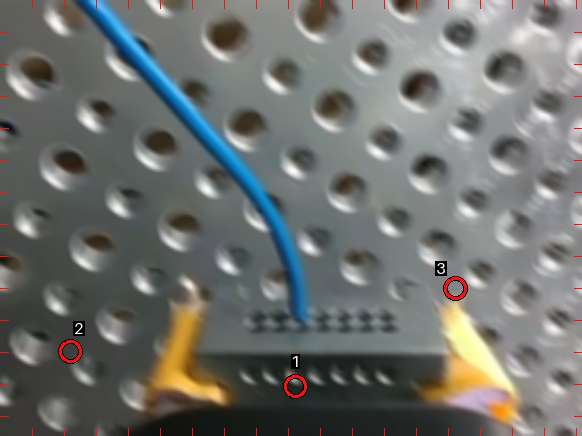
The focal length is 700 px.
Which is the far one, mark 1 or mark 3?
mark 3

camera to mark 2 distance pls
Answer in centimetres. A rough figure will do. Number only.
17

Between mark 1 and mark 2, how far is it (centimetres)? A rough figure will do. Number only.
7

